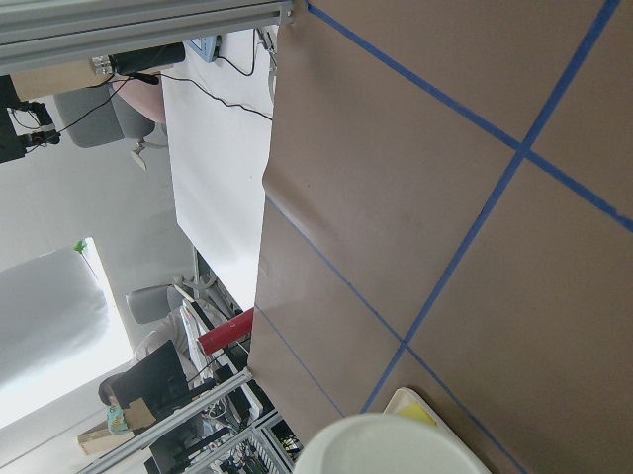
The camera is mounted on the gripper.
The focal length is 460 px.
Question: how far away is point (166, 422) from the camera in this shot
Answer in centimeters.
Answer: 135.5 centimeters

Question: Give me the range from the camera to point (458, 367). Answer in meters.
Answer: 0.662 meters

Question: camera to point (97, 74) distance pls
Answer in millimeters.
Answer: 1127 millimeters

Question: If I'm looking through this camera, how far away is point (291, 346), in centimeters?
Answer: 113.8 centimeters

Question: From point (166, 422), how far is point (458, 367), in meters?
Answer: 1.018 meters

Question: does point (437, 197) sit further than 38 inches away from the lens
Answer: No

